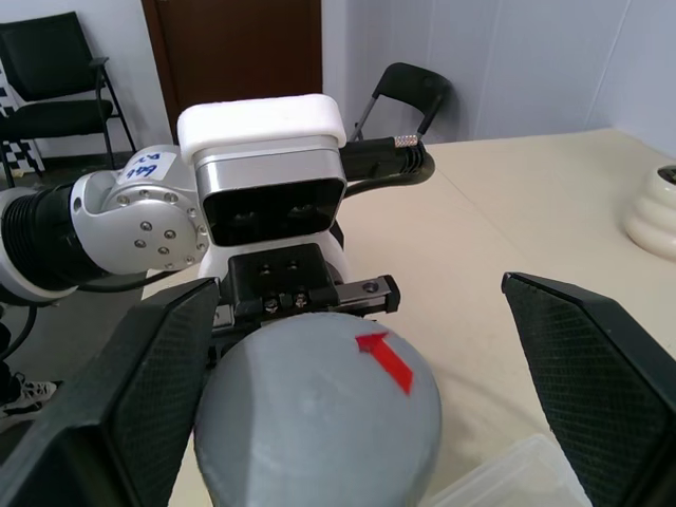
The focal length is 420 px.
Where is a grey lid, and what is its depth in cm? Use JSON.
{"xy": [306, 425], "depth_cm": 7.2}
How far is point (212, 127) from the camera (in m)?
0.11
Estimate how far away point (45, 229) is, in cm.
21.4
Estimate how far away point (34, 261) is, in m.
0.22
